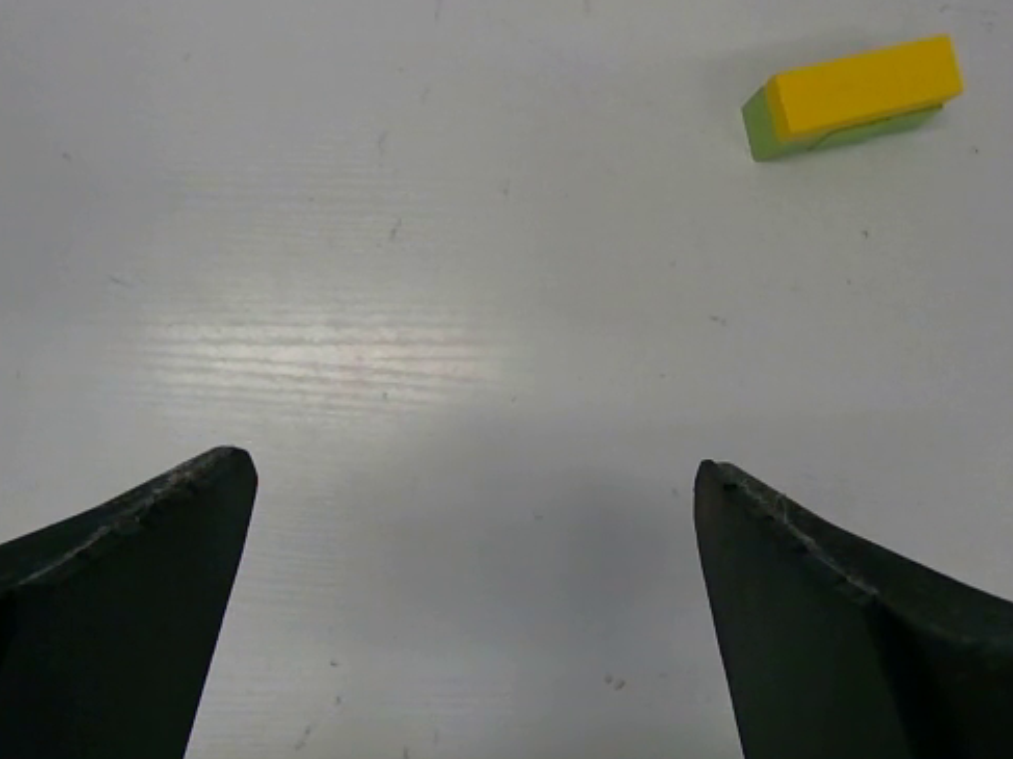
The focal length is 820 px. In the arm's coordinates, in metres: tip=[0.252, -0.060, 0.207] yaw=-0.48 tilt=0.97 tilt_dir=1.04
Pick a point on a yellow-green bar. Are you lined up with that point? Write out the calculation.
Yellow-green bar: at (851, 94)
Where the gripper would land if lowered vertically: (452, 459)
Offset right in the picture ≈ 0.155 m
Offset up in the picture ≈ 0.147 m
Picture right, in the arm's axes = (cos(yaw), sin(yaw)) = (cos(-0.48), sin(-0.48)) = (0.887, -0.462)
Picture up, in the arm's axes = (-sin(yaw), cos(yaw)) = (0.462, 0.887)
Move = offset right × picture right + offset up × picture up = 0.155 × (0.887, -0.462) + 0.147 × (0.462, 0.887) = (0.205, 0.059) m
New position = tip + move = (0.252, -0.060) + (0.205, 0.059) = (0.457, -0.001) m
Distance to move = √(0.205² + 0.059²) = 0.213 m
Lined up (within 0.02 m)? 0.213 ≥ 0.02, so no
